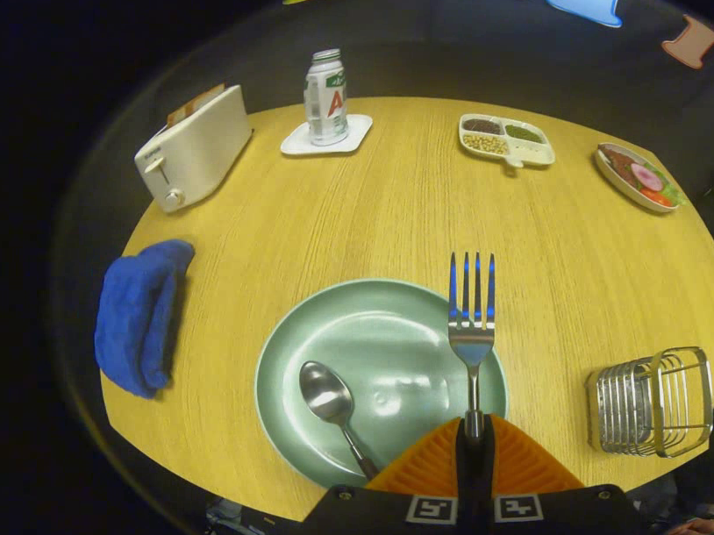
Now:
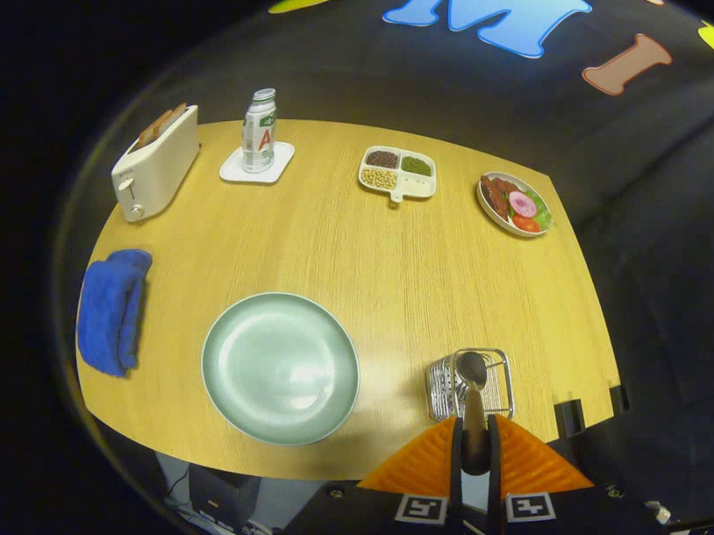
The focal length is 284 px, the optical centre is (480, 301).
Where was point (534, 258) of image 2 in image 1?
[673, 236]
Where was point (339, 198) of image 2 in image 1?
[440, 166]
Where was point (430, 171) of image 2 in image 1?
[540, 139]
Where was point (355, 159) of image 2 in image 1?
[451, 125]
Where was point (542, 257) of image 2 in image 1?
[680, 236]
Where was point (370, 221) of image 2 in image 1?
[487, 190]
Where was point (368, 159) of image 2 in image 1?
[466, 125]
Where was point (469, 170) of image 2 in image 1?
[578, 141]
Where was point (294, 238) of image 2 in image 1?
[388, 208]
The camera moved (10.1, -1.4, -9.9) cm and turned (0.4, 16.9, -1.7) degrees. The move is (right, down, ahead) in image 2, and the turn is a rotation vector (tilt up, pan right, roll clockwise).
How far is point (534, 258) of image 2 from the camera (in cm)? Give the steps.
Same point in image 1: (673, 236)
Lens distortion: too large to triangulate
Depth: about 62.4 cm
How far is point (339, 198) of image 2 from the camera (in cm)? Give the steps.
Same point in image 1: (440, 166)
Lens distortion: too large to triangulate
Depth: about 42.8 cm
